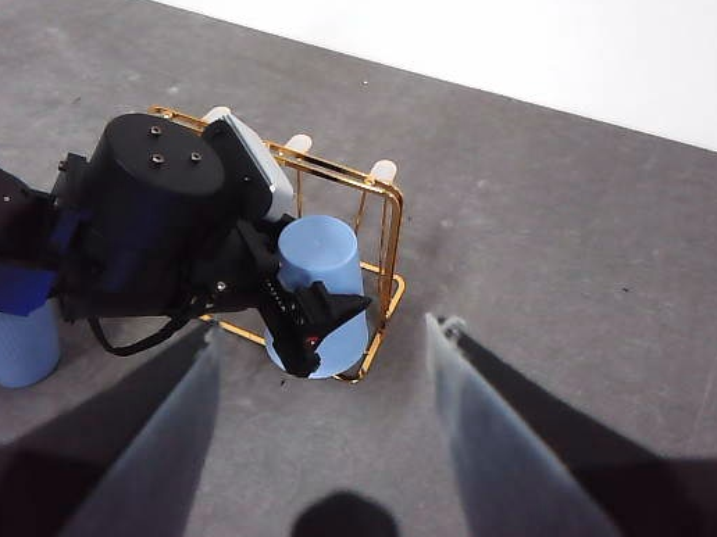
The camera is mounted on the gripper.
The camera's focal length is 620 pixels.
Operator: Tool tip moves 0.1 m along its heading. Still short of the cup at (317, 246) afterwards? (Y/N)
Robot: Y.
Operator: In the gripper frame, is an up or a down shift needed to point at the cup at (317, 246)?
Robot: Down.
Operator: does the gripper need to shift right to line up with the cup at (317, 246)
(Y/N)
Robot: N.
